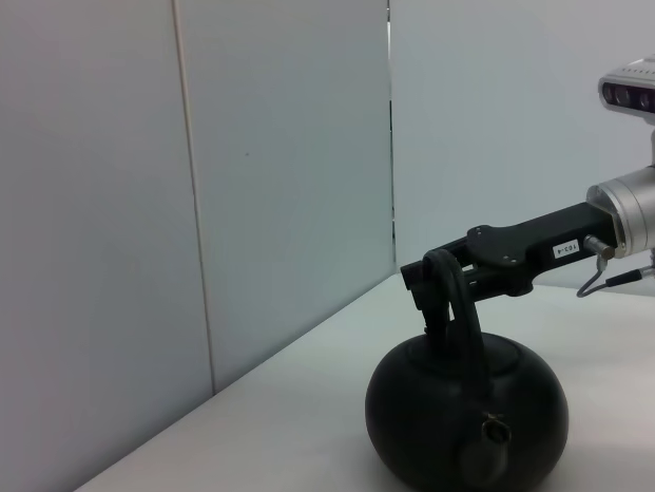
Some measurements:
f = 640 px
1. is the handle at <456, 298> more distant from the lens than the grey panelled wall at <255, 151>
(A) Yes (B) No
(B) No
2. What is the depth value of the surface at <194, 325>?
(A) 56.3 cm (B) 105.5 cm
(A) 56.3 cm
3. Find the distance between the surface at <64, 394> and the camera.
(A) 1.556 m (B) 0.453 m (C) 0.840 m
(B) 0.453 m
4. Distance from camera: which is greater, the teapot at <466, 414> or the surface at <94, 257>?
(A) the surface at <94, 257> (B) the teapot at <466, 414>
(A) the surface at <94, 257>
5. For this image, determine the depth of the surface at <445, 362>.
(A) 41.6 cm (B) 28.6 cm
(A) 41.6 cm
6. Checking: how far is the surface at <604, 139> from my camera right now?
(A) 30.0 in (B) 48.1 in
(A) 30.0 in
